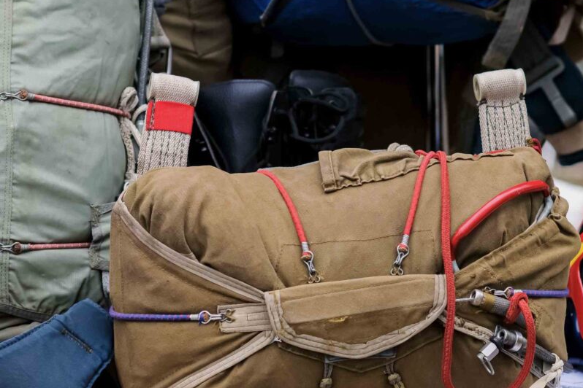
- Along its longest axis, how long is the red tag on webbing strap? Answer in a sentence.
- Tip to tip, the red tag on webbing strap measures about 4.4 cm.
- Set the gripper width for the purple cord at pixel (148, 316): how wide is it? Answer in a sentence.
- From the image, the width of the purple cord at pixel (148, 316) is estimated at 0.6 cm.
- What's the range from the camera to the khaki backpack at pixel (345, 287)? Answer in a sentence.
- The khaki backpack at pixel (345, 287) sits 114.9 cm from the camera.
